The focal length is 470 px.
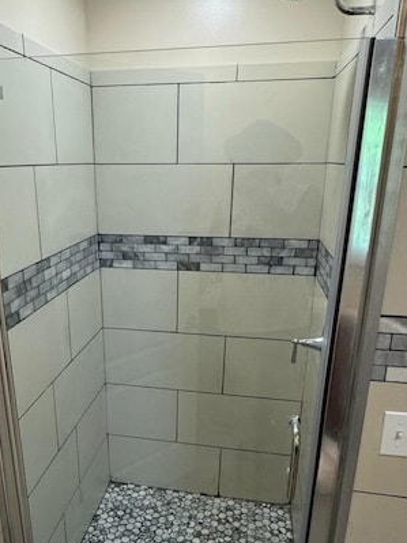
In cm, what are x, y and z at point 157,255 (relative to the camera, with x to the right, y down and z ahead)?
(-21, -6, 201)

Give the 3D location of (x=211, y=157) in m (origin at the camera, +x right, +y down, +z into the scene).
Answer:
(0.01, -0.43, 1.90)

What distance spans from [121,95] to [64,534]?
1745 millimetres

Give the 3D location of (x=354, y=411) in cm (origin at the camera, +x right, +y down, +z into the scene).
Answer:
(33, 32, 105)

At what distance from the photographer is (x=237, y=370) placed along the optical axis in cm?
208

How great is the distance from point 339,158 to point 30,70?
0.96 m

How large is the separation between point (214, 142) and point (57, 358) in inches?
40.0

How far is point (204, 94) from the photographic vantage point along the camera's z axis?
1864 mm

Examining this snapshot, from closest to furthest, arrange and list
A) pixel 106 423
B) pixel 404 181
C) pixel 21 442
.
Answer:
pixel 404 181 → pixel 21 442 → pixel 106 423

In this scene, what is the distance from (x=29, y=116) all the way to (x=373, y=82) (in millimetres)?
955

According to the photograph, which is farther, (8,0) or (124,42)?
(124,42)

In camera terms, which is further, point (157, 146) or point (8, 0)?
point (157, 146)

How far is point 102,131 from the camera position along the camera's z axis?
6.30 feet

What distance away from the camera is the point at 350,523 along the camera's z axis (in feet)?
3.65

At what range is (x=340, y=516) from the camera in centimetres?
111

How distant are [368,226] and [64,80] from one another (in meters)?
1.22

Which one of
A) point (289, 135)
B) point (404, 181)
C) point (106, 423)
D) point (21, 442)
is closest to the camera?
point (404, 181)

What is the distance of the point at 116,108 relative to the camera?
6.25ft

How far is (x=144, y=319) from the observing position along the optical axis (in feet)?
6.84

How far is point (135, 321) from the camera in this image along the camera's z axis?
2.09m

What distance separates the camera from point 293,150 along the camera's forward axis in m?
1.86

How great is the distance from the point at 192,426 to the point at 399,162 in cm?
160

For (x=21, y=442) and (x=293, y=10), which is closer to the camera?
(x=21, y=442)
